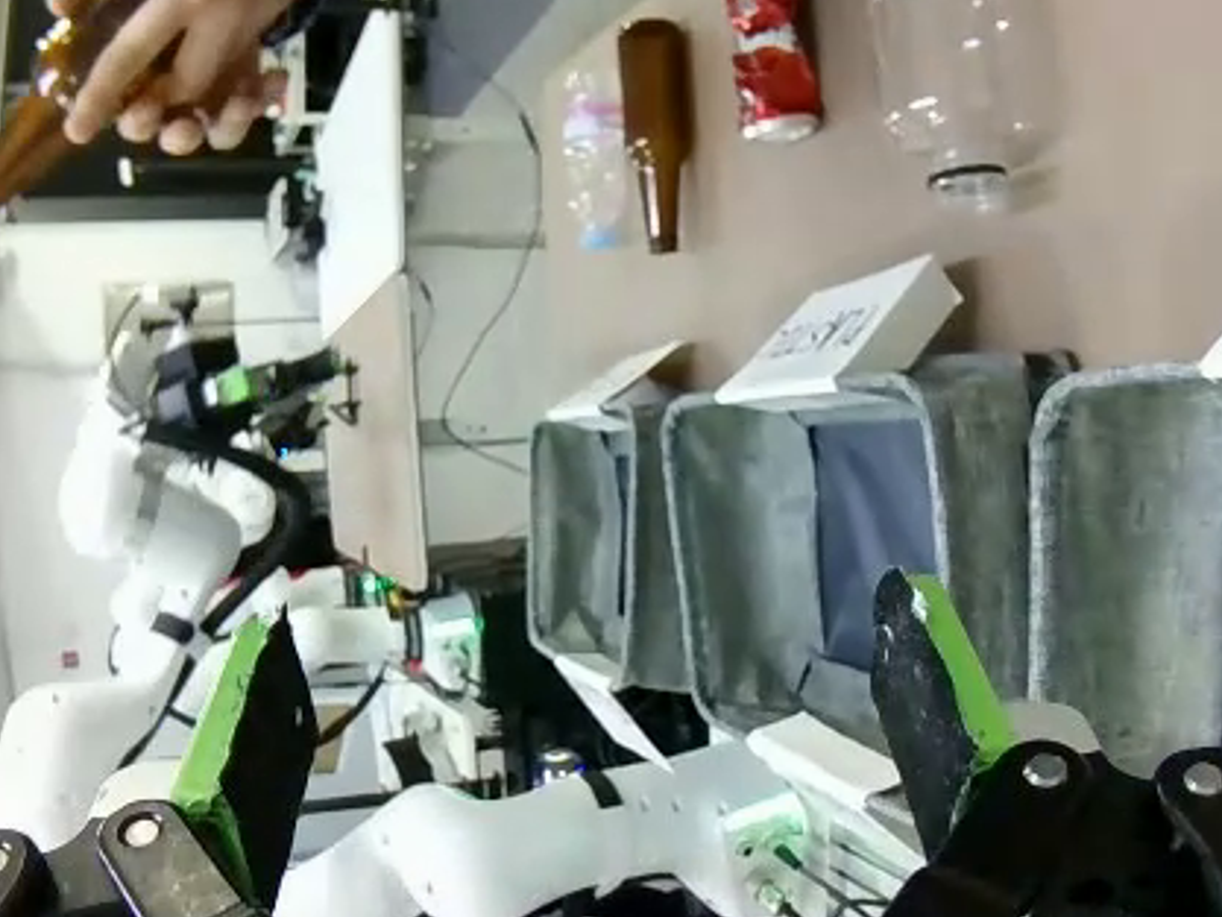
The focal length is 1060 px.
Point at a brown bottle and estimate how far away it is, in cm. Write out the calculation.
Location: (652, 48)
Opposite edges: (649, 20), (672, 251)
Size in pixels = √((672 − 649)² + (251 − 20)²) = 232 px
Real size ≈ 20.0 cm
Distance from the camera = focal length × real size ÷ size in pixels = 1060 × 20.0 ÷ 232 = 91.4 cm
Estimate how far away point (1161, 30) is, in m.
0.417
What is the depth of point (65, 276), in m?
5.489
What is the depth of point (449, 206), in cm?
266.0
